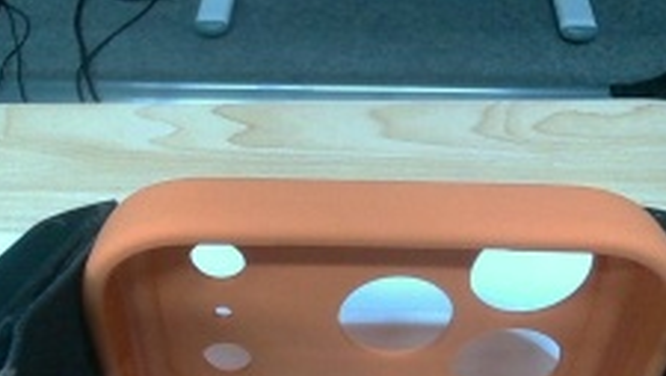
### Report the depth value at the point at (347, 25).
4.5ft

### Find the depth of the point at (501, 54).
4.3ft

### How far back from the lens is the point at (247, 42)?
4.4ft

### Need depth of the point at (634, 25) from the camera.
4.5ft

